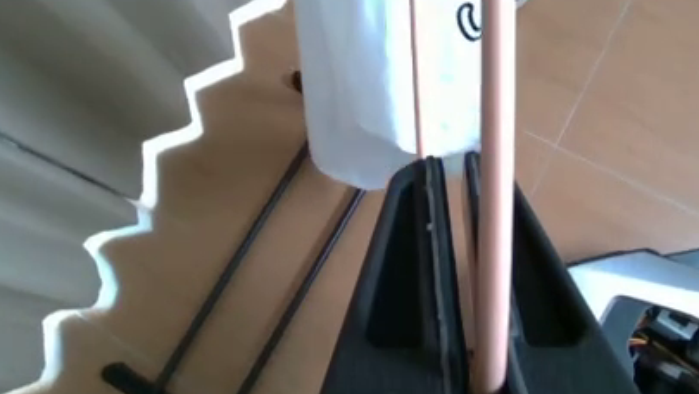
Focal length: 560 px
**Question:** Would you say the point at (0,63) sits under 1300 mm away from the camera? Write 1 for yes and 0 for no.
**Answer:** 1

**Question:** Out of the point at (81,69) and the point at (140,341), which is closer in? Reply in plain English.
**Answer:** It looks like the point at (81,69) is nearer.

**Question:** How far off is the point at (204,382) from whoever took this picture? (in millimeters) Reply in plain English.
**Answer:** It's 1180 mm away.

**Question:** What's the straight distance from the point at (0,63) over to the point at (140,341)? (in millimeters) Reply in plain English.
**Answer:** They're about 624 mm apart.

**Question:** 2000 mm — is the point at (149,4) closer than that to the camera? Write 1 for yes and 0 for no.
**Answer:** 1

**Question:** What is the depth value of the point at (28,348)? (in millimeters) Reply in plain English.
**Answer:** Depth: 1183 mm.

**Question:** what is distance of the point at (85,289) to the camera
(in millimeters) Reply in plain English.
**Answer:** 1241 mm.

